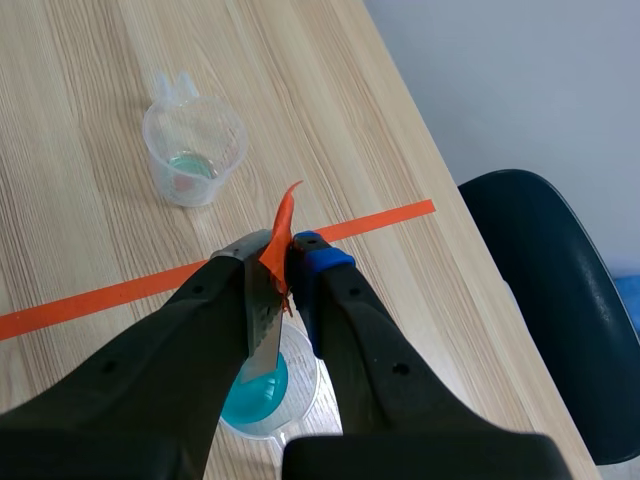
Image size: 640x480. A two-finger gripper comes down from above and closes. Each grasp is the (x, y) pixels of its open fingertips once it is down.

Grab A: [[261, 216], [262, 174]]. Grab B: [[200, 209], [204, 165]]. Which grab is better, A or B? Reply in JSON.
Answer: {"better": "B", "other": "misses"}

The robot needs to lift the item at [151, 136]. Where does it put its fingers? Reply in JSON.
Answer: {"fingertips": [[129, 111], [181, 146]]}

